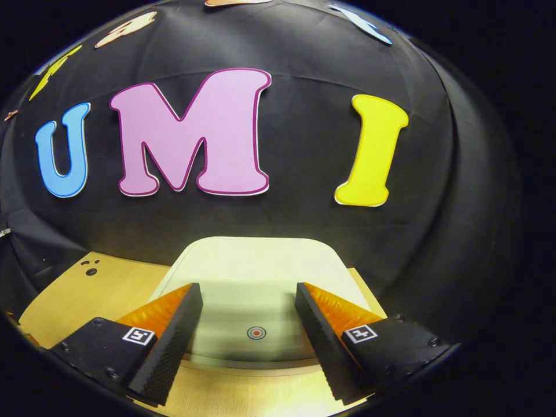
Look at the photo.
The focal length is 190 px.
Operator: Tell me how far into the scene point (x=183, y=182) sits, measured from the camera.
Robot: 344 mm.
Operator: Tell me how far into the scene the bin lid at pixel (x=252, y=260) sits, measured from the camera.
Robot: 221 mm.
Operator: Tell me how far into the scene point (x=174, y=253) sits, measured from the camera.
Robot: 472 mm.
